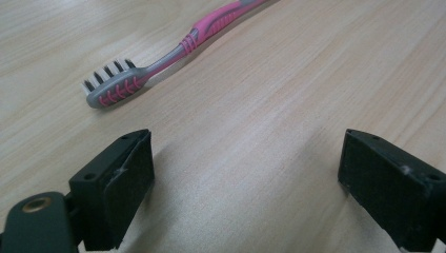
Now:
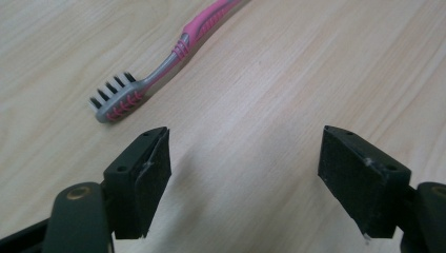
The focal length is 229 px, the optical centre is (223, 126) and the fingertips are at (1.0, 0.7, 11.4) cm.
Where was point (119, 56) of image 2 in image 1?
[123, 48]
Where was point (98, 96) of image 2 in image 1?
[93, 79]
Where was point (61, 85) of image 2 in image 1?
[57, 70]
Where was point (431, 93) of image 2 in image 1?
out of view
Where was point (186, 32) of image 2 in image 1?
[196, 28]
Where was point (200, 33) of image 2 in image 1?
[210, 31]
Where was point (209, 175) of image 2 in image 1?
[207, 174]
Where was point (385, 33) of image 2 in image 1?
[399, 46]
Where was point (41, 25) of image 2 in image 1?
[50, 16]
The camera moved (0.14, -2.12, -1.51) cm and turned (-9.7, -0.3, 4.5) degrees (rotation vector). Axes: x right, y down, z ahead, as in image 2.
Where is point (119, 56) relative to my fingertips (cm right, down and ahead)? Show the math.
Match in image 1: (123, 48)
Lens distortion: small
Corrected for the turn = (123, 48) rotated by (9.7, 0.3, -4.5) degrees = (109, 11)
Parallax in y = 11 - 56 = -45 px
Pixels from centre = 11 - 126 = -115 px
Depth = (focal length · move down - pixels from centre · move ahead) / parallax = (229 · (-2.12) - (-115) · (-1.51)) / (-45) = (-485.48 - 173.65) / (-45) = -659.13 / (-45) = 14.6 cm
Right of the camera = (x - centre x) · depth / focal length = (119 - 223) · 14.6 / 229 = -6.6 cm
Down from the camera = (y - centre y) · depth / focal length = (56 - 126) · 14.6 / 229 = -4.5 cm
Offset = (right, down, depth) - fingertips = (-6.6, -4.5, 14.6) - (1.0, 0.7, 11.4) = (-7.6, -5.2, 3.2) cm
If I closed now, would that point be between the fingertips? no
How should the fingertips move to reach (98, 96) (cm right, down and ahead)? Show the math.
Match in image 1: (93, 79)
Lens distortion: small
Corrected for the turn = (93, 79) rotated by (9.7, 0.3, -4.5) degrees = (84, 48)
Parallax in y = 48 - 96 = -48 px
Pixels from centre = 48 - 126 = -78 px
Depth = (focal length · move down - pixels from centre · move ahead) / parallax = (229 · (-2.12) - (-78) · (-1.51)) / (-48) = (-485.48 - 117.78) / (-48) = -603.26 / (-48) = 12.6 cm
Right of the camera = (x - centre x) · depth / focal length = (98 - 223) · 12.6 / 229 = -6.9 cm
Down from the camera = (y - centre y) · depth / focal length = (96 - 126) · 12.6 / 229 = -1.7 cm
Offset = (right, down, depth) - fingertips = (-6.9, -1.7, 12.6) - (1.0, 0.7, 11.4) = (-7.9, -2.4, 1.2) cm
If I closed now, would that point be between the fingertips? no
